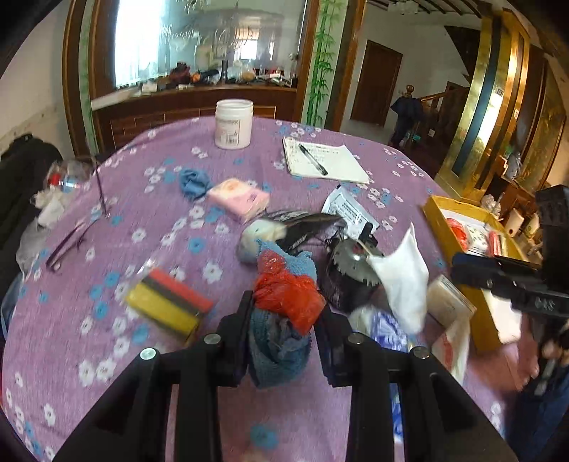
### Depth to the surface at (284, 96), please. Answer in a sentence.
The camera is separated from the surface at (284, 96) by 98 cm.

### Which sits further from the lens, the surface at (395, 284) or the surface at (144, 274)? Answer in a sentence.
Comparing how far the surface at (144, 274) and the surface at (395, 284) are from the camera, the farther is the surface at (144, 274).

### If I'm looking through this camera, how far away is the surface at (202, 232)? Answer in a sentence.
Measured from the camera, the surface at (202, 232) is 26 cm away.

